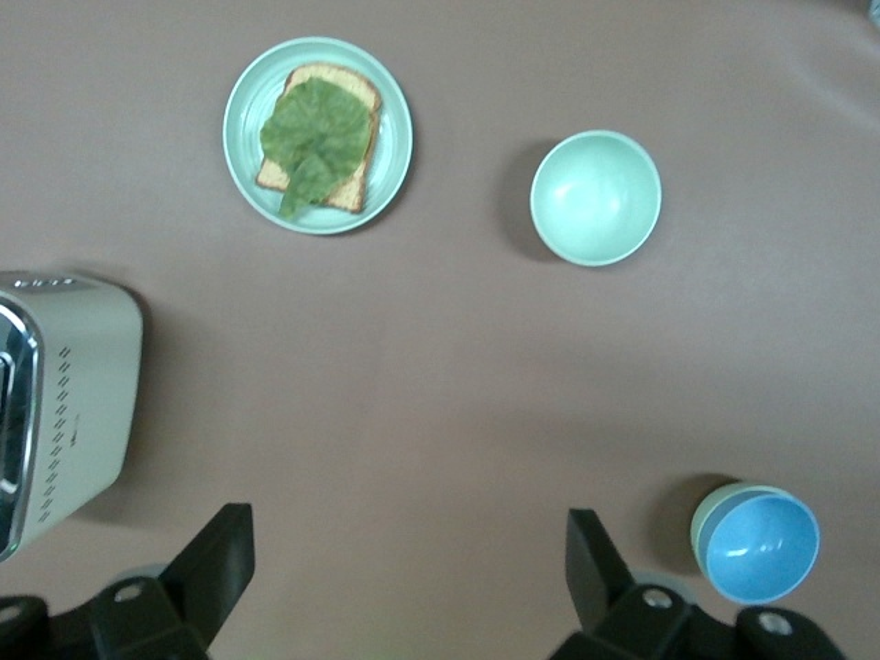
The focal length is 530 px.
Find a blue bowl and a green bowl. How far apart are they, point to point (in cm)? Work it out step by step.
Blue bowl: at (756, 542), depth ~ 63.0 cm
Green bowl: at (597, 193), depth ~ 58.9 cm
Offset in the image plane ~ 45.3 cm
Depth offset = 63.0 - 58.9 = 4.1 cm
Total distance = sqrt(offset in the image plane**2 + depth offset**2) = sqrt(45.3**2 + 4.1**2) = 45.5 cm
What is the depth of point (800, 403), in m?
0.639
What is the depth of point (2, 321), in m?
0.432
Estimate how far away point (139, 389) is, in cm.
62.1
